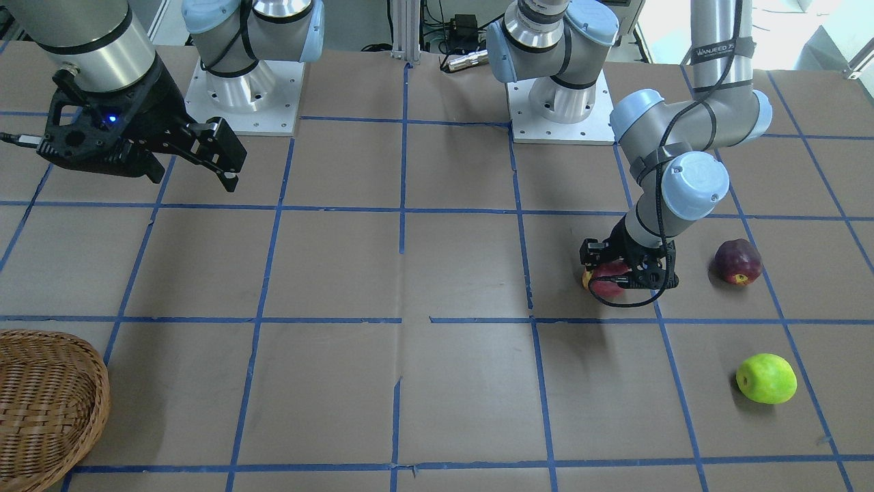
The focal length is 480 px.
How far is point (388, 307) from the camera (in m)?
0.86
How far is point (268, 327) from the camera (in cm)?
83.6
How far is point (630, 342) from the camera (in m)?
0.85
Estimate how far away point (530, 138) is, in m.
1.08
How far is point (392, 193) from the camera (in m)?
0.99
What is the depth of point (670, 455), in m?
0.76
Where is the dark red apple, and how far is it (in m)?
(737, 261), 0.872 m
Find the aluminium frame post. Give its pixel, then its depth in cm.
(405, 14), 108.9 cm
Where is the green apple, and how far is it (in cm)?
(764, 378), 76.2 cm
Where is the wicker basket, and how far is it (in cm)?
(54, 388), 74.8 cm
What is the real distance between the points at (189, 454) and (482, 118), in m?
0.87
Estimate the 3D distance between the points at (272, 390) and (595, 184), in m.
0.76
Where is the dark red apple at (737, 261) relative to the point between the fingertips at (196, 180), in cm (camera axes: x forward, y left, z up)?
30.1, -83.9, -10.5
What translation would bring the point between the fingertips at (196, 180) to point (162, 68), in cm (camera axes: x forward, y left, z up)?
-13.7, -3.9, 8.2
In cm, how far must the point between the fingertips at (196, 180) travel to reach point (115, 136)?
17.8
